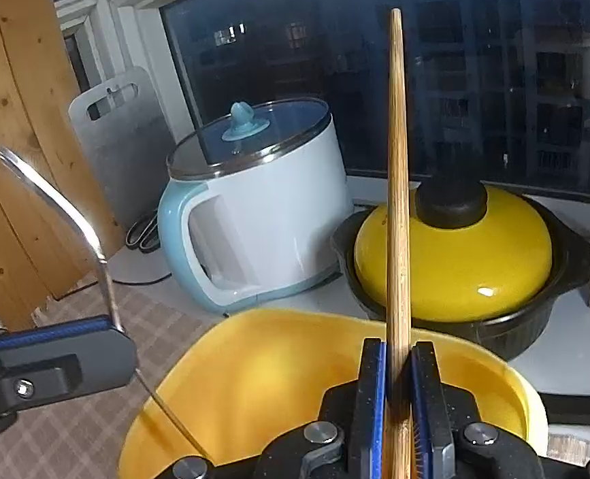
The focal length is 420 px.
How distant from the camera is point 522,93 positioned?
0.346 meters

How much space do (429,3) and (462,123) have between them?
0.444 ft

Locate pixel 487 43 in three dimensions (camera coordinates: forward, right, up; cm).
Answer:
(34.0, 17.6, 19.2)

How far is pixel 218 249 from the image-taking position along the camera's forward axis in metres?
0.375

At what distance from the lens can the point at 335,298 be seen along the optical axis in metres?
0.396

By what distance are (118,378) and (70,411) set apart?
33.1 cm

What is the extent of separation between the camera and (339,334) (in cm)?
16.9

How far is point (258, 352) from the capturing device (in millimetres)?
185

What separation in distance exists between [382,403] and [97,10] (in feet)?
2.230

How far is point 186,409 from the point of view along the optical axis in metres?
0.170

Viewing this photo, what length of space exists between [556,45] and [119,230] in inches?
24.64

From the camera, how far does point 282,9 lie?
0.458 m

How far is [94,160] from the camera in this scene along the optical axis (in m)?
0.572

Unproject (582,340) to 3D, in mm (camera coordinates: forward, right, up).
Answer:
(264, 220, -81)

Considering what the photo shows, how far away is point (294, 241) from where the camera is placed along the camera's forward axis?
378 millimetres

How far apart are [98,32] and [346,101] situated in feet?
1.376

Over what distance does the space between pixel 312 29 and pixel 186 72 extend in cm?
26.7

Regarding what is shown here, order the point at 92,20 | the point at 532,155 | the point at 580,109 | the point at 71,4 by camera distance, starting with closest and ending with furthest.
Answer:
the point at 580,109
the point at 532,155
the point at 71,4
the point at 92,20

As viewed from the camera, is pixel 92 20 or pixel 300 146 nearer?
pixel 300 146

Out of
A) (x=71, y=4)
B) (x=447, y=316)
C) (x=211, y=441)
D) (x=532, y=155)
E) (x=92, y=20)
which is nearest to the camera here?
(x=211, y=441)

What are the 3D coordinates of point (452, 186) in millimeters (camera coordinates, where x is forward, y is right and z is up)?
(268, 106, 36)

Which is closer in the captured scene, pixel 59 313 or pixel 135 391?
pixel 135 391
